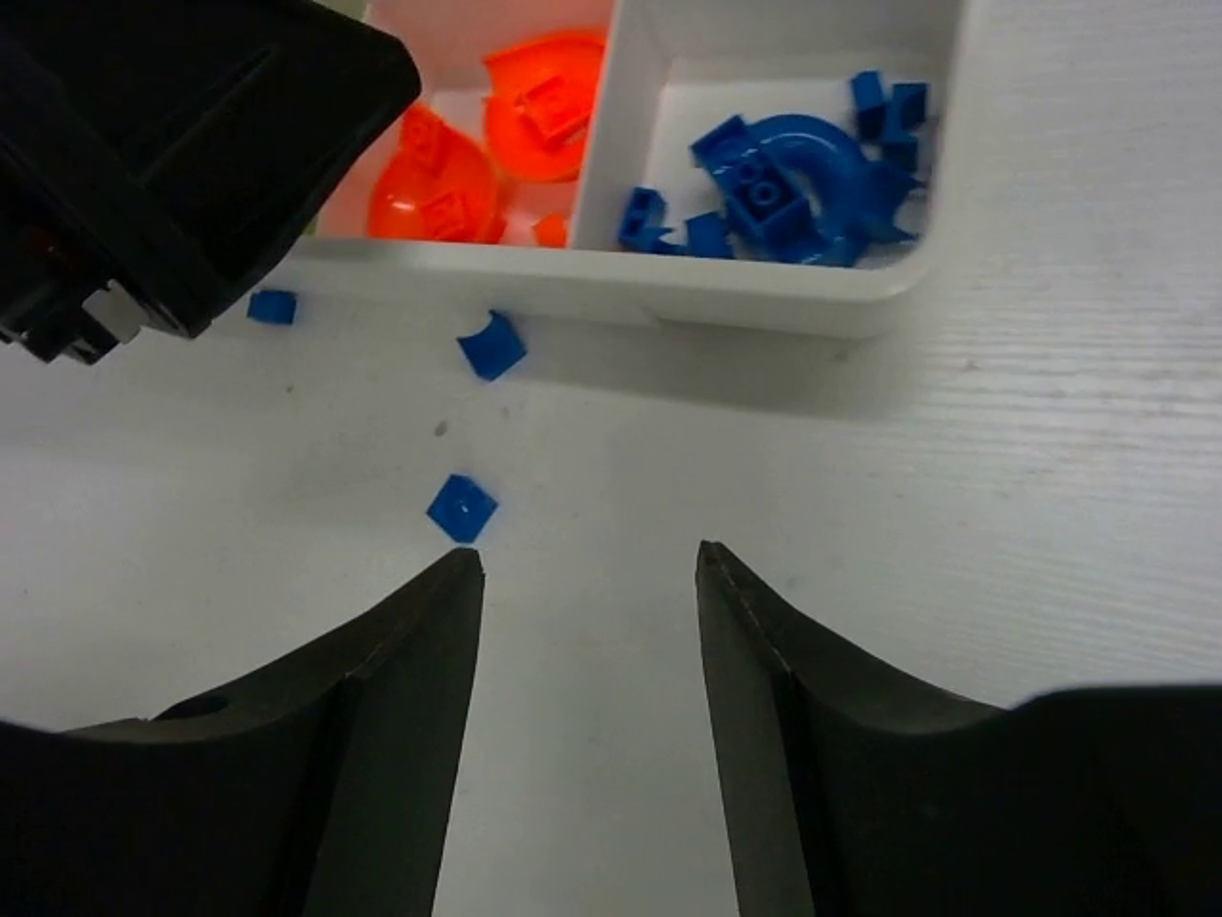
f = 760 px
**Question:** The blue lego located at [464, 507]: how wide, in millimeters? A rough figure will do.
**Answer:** 18 mm

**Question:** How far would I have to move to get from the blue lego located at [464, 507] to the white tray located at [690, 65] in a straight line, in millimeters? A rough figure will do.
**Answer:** 151 mm

